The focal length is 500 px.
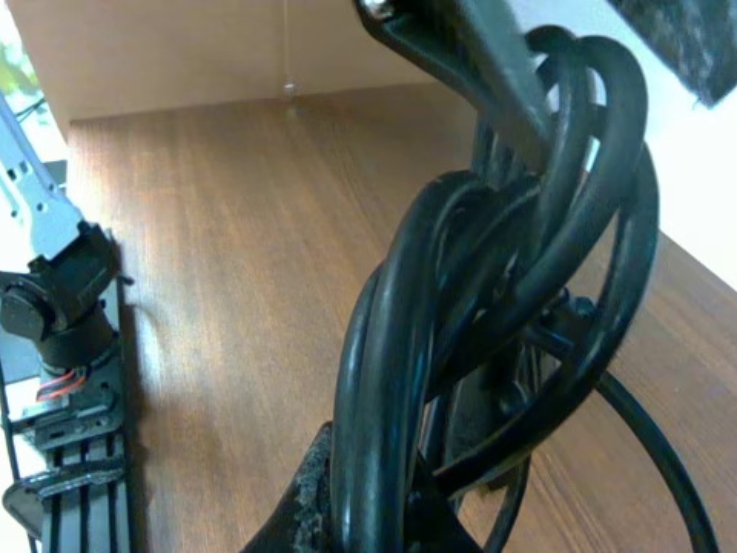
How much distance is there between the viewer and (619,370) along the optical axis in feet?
1.791

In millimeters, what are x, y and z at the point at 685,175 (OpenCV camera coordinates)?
(446, -141, 688)

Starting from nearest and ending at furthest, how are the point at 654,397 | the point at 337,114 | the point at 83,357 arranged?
the point at 83,357 < the point at 654,397 < the point at 337,114

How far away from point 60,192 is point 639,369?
0.589 metres

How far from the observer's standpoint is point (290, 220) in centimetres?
70.3

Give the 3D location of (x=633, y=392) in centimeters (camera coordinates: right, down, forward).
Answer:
(28.3, 12.4, 52.6)

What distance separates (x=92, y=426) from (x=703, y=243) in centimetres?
77.3

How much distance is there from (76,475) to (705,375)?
63.5 centimetres

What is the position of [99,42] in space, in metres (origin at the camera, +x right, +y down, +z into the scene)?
(-0.434, -0.378, 0.801)

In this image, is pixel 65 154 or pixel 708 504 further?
pixel 65 154

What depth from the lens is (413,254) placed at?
0.080 metres

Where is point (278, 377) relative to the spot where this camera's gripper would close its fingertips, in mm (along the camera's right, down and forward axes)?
(-93, 69, 418)

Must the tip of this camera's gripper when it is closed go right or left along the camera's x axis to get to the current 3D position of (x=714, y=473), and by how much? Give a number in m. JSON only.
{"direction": "right", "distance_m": 0.327}

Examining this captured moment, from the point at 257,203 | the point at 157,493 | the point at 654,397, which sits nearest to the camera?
the point at 157,493

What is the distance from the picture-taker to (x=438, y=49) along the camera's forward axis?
121mm

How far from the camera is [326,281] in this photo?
618 millimetres

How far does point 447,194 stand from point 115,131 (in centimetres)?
90.9

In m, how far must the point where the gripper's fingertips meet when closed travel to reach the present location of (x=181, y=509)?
0.389

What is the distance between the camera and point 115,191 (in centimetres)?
72.6

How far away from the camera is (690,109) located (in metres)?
0.662

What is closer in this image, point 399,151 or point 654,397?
point 654,397

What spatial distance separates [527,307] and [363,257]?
1.855 ft

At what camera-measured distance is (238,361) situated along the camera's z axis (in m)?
0.523

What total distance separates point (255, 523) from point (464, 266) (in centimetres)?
39.3

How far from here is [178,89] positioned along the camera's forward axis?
0.896m

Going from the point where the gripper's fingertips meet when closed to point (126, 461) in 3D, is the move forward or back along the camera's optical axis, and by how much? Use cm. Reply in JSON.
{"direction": "forward", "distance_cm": 33.3}

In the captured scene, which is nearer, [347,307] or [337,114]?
[347,307]
